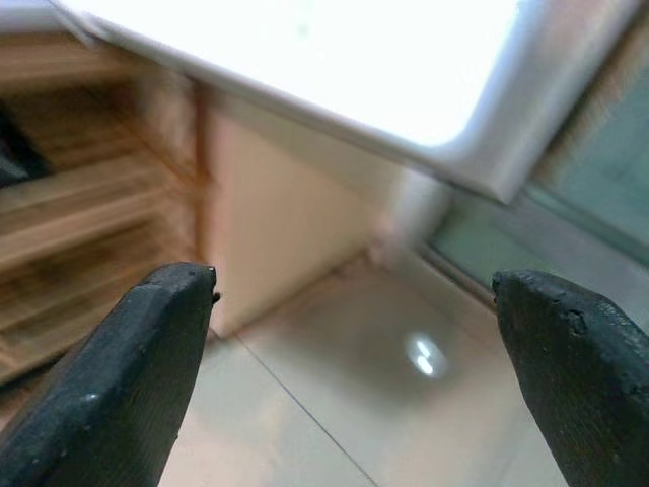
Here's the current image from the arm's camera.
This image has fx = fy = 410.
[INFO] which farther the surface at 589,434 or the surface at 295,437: the surface at 295,437
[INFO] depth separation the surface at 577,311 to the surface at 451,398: 84.7 cm
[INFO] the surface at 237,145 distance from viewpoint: 59.3 cm
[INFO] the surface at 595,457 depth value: 6.6 cm
